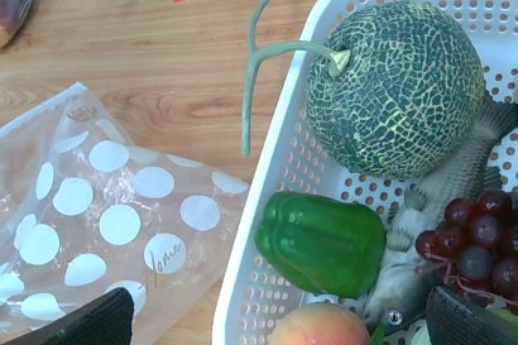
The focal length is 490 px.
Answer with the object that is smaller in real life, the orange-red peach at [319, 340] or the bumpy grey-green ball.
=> orange-red peach
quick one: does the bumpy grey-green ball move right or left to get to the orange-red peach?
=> left
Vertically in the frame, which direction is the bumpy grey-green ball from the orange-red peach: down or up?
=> up
